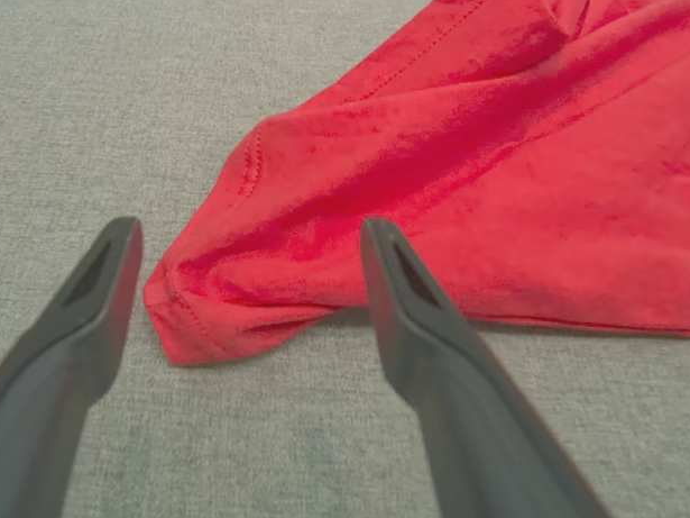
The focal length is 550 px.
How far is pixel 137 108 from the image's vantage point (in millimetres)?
217

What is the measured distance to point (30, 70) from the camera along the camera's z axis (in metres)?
0.223

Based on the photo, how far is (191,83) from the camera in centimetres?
23.4

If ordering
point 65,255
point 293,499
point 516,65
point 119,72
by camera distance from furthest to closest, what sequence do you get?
1. point 119,72
2. point 516,65
3. point 65,255
4. point 293,499

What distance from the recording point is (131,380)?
0.489 feet

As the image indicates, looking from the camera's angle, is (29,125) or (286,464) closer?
(286,464)

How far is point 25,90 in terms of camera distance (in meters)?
0.213

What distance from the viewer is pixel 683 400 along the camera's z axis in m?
0.179

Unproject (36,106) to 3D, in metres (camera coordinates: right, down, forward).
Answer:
(-0.129, -0.064, 0.209)

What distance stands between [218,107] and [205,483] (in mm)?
150

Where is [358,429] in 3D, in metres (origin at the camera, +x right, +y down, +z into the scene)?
(0.003, 0.045, 0.155)

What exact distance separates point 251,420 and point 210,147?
0.357 ft

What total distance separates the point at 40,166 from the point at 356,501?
0.155 m

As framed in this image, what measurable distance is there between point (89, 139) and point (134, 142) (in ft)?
0.059

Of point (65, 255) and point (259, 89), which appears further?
point (259, 89)

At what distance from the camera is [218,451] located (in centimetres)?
14.4

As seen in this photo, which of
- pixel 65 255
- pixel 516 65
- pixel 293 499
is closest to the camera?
pixel 293 499

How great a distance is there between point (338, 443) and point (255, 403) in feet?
0.079

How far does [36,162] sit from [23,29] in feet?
0.357

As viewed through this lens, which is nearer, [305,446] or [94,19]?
[305,446]

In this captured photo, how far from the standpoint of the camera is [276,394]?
15.6 cm

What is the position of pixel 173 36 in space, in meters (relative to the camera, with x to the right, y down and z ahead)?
(-0.084, -0.112, 0.258)

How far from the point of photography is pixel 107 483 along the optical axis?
0.440 feet
